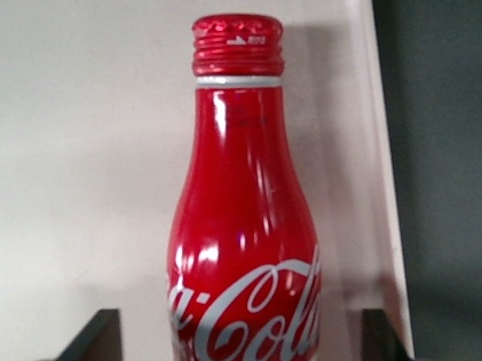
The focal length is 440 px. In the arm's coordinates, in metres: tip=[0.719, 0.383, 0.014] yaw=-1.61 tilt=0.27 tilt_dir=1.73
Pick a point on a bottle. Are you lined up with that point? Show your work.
Bottle: pixel (242, 284)
Spot straight below the gripper: (236, 320)
Error right in the picture ≈ 0.008 m
Error up in the picture ≈ 0.022 m
Picture right, in the arm's axes = (cos(yaw), sin(yaw)) = (cos(-1.61), sin(-1.61)) = (-0.039, -0.999)
Picture up, in the arm's axes = (-sin(yaw), cos(yaw)) = (0.999, -0.039)
Move = error right · picture right + error up · picture up = 0.008 · (-0.039, -0.999) + 0.022 · (0.999, -0.039) = (0.022, -0.009) m
Target = tip + move = (0.719, 0.383) + (0.022, -0.009) = (0.741, 0.374) m
Length of the move = √(0.022² + (-0.009)²) = 0.024 m
Lined up (within 0.02 m)? 0.024 ≥ 0.02, so no
